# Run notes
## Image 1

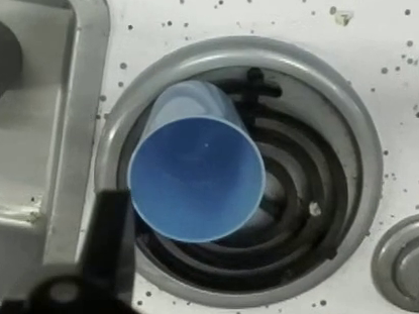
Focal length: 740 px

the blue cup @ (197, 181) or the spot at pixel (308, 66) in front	the blue cup @ (197, 181)
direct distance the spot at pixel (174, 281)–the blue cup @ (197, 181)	10.2 centimetres
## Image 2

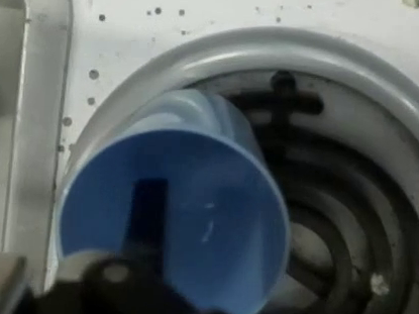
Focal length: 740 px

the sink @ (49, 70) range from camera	22.7 centimetres
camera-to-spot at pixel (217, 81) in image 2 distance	21.8 centimetres
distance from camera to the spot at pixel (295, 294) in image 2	22.3 centimetres
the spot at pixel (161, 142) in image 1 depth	25.9 centimetres
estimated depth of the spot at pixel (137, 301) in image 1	36.4 centimetres
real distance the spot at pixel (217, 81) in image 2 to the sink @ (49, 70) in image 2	5.3 centimetres
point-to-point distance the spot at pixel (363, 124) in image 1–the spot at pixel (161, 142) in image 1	10.8 centimetres
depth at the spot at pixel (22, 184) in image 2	23.7 centimetres
